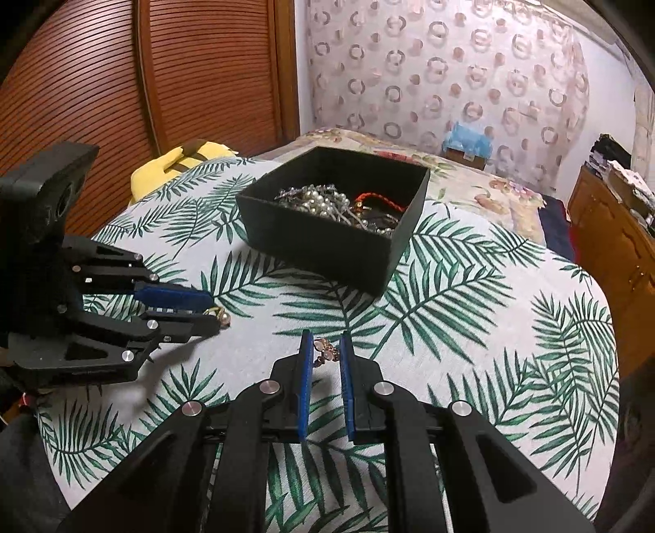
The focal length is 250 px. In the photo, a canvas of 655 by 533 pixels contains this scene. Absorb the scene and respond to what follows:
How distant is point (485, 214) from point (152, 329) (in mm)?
991

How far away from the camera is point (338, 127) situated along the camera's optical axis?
6.482ft

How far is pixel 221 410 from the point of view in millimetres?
69

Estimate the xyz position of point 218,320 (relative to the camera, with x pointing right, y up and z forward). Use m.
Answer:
(-0.072, -0.029, 0.157)

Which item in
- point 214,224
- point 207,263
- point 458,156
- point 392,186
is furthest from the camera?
point 458,156

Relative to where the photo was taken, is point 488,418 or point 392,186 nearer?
point 488,418

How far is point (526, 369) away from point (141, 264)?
292 mm

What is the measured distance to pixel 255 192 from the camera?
0.655 feet

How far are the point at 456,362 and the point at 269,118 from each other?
1.378 m

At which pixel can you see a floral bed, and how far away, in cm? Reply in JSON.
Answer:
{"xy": [471, 180], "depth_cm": 96.9}

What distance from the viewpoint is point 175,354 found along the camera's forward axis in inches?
5.99

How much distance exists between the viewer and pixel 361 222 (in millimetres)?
214

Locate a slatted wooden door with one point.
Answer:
[143, 81]

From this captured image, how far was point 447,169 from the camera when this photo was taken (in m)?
1.032

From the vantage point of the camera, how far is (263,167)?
355mm

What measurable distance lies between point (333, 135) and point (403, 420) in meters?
1.439

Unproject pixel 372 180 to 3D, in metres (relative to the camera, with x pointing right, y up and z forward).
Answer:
(0.048, 0.099, 0.244)

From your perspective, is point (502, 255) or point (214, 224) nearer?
point (502, 255)

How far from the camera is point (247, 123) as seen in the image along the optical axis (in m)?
1.019
